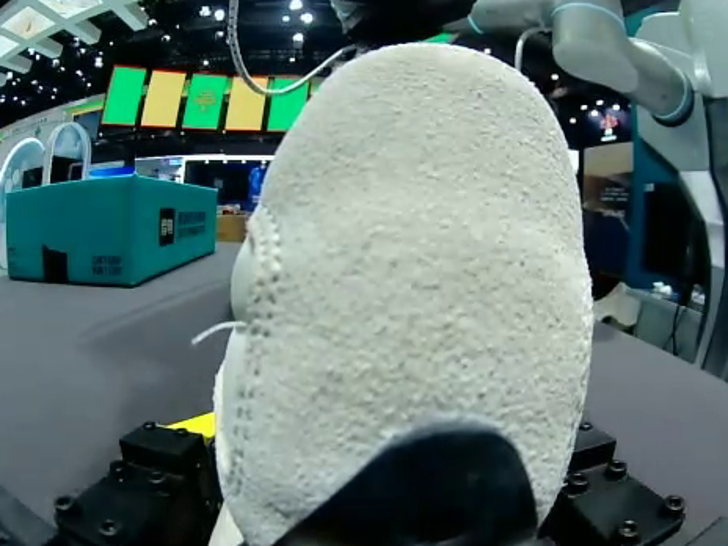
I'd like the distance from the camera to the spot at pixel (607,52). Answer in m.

About 0.296m from the camera.

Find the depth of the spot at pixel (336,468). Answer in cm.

Approximately 4.2cm.

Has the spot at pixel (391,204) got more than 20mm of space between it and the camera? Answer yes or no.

yes

